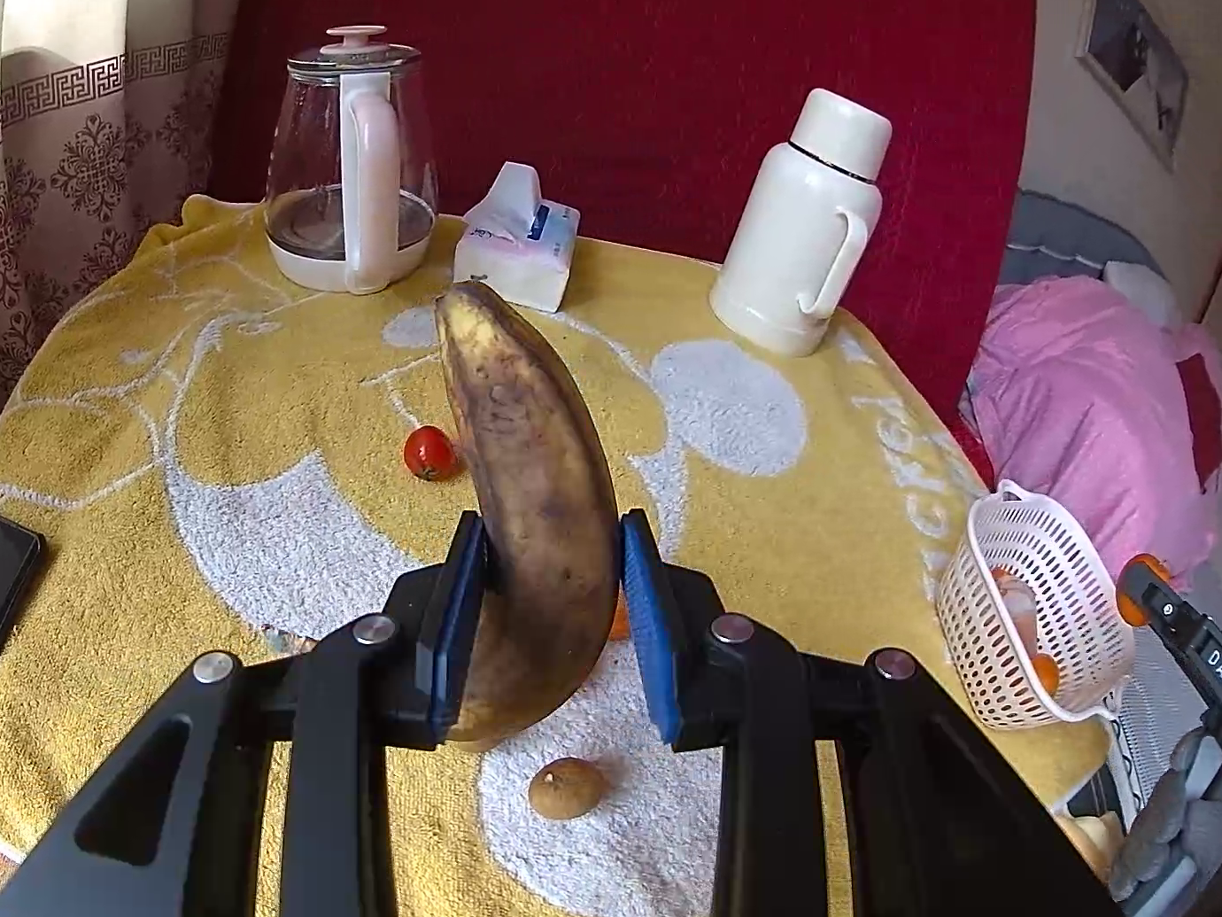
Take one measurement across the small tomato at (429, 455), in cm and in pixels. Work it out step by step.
Actual size ≈ 3.1 cm
Edges: (416, 429), (442, 481)
Size in pixels = √((442 - 416)² + (481 - 429)²) = 58 px
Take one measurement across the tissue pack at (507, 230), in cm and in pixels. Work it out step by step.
Actual size ≈ 9.6 cm
Edges: (464, 217), (573, 251)
Size in pixels = √((573 - 464)² + (251 - 217)²) = 114 px
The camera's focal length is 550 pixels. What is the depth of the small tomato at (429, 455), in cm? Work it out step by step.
Depth = focal length × actual size / size in pixels = 550 × 3.1 / 58 = 29.4 cm
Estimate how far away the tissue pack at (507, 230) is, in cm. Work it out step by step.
Depth = focal length × actual size / size in pixels = 550 × 9.6 / 114 = 46.3 cm
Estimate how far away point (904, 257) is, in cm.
97.9
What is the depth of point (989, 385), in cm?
109.2
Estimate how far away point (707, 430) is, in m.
0.372
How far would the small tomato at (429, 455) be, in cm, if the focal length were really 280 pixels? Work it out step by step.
Depth = focal length × actual size / size in pixels = 280 × 3.1 / 58 = 15.0 cm
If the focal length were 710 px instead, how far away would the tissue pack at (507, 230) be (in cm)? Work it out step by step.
Depth = focal length × actual size / size in pixels = 710 × 9.6 / 114 = 59.8 cm
